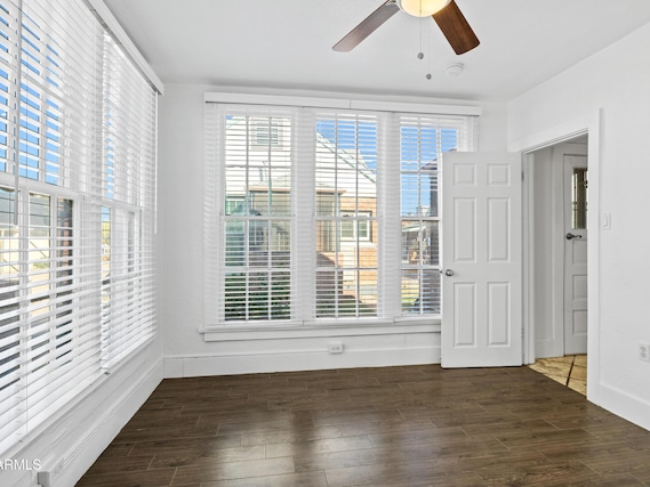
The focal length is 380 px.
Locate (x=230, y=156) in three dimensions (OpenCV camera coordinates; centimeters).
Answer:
(-88, -81, 358)

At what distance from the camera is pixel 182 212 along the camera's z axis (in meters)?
3.54

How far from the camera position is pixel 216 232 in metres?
3.56

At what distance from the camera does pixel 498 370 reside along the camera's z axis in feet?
12.1

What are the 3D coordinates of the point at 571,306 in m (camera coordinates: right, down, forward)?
(2.64, 0.67, 4.13)

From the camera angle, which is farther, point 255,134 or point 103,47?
point 255,134

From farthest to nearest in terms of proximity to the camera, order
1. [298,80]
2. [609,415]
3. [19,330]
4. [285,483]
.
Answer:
1. [298,80]
2. [609,415]
3. [285,483]
4. [19,330]

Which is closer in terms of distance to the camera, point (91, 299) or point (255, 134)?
point (91, 299)

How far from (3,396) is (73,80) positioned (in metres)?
1.47

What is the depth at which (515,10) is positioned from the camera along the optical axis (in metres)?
2.39

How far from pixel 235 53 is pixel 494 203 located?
2695 millimetres

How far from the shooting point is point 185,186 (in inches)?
139

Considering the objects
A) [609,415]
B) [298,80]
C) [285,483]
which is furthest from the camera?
[298,80]

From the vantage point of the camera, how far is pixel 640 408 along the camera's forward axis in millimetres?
2583

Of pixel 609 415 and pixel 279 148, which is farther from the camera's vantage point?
pixel 279 148

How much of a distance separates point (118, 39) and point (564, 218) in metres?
4.31

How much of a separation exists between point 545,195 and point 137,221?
392 cm

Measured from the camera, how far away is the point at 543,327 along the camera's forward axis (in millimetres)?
4050

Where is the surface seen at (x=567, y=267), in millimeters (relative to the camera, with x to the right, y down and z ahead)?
(2588, 256, 4117)

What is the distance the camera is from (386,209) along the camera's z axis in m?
3.80

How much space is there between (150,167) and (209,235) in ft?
2.55

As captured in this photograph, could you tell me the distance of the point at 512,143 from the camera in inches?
156

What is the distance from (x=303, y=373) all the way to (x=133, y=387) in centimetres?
146
